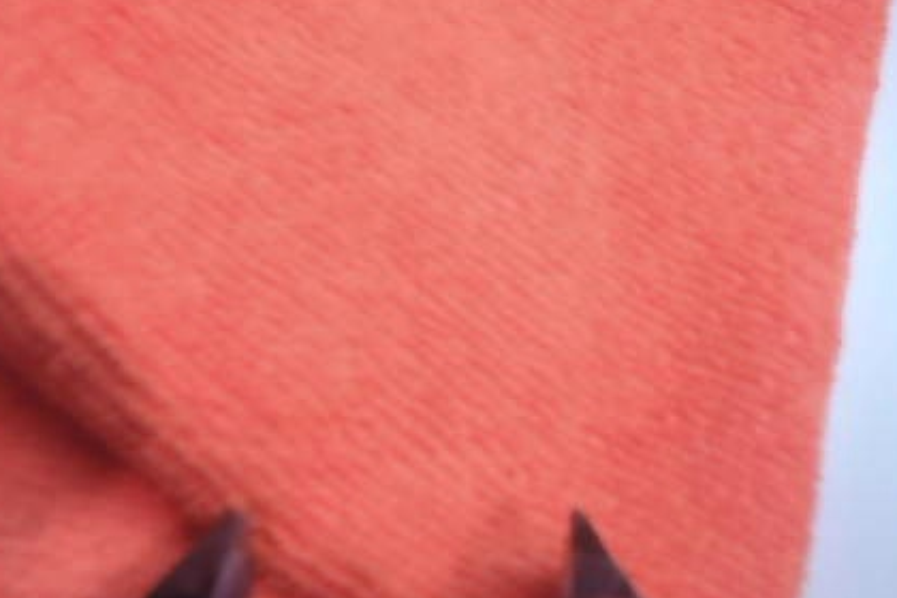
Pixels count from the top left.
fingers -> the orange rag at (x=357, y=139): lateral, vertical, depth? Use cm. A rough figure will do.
1 left, then 2 up, then 6 forward

